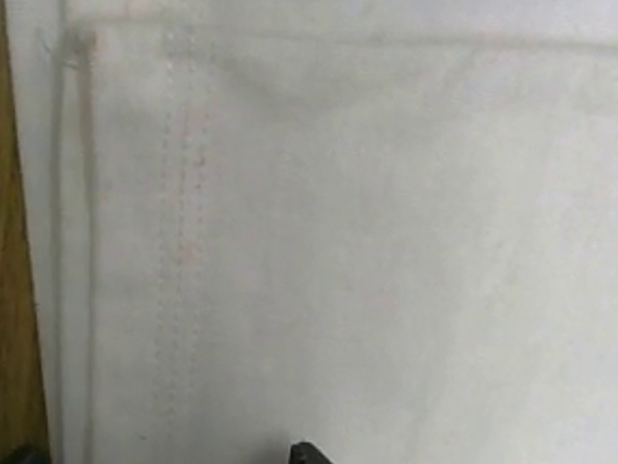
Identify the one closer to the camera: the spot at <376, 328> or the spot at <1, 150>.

the spot at <1, 150>

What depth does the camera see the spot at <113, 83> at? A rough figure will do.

~13 centimetres

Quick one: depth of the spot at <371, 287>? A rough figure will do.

~15 centimetres

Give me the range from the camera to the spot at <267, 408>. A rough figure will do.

~15 centimetres

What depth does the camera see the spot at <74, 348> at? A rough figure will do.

~14 centimetres

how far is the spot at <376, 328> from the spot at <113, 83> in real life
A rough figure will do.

~6 centimetres

